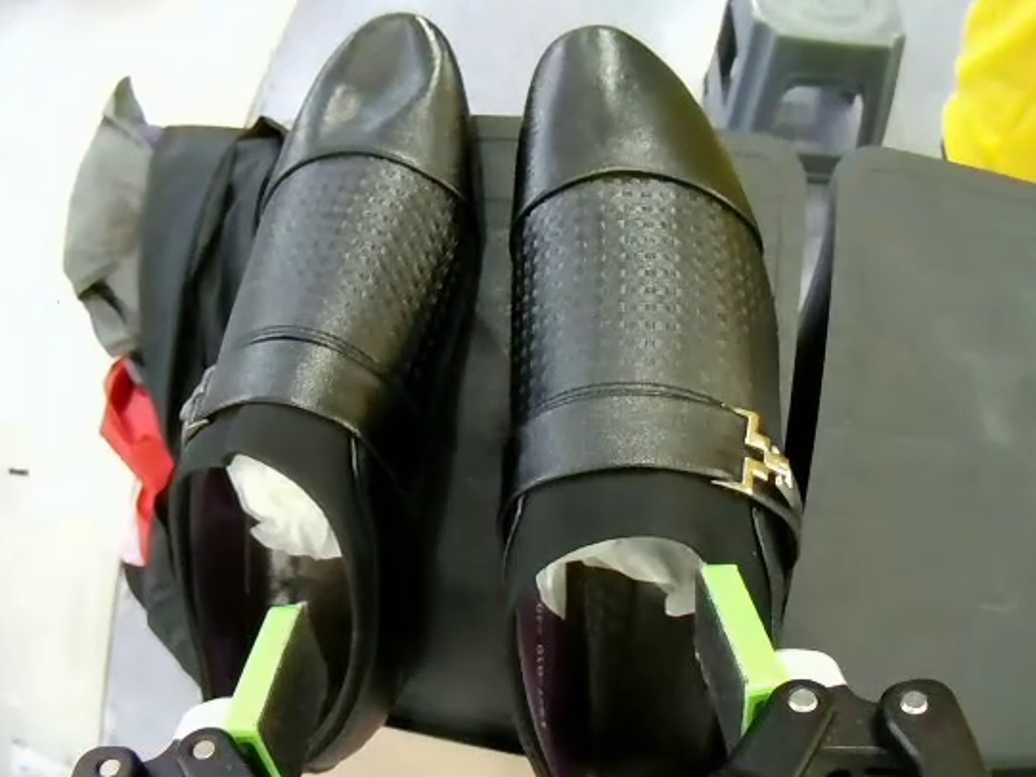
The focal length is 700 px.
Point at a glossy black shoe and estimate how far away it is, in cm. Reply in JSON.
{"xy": [328, 381], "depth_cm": 18.7}
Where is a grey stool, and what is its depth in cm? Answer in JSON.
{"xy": [814, 29], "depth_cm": 87.7}
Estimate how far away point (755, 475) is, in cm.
16.5
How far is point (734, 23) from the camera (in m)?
1.088
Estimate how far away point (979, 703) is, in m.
0.219
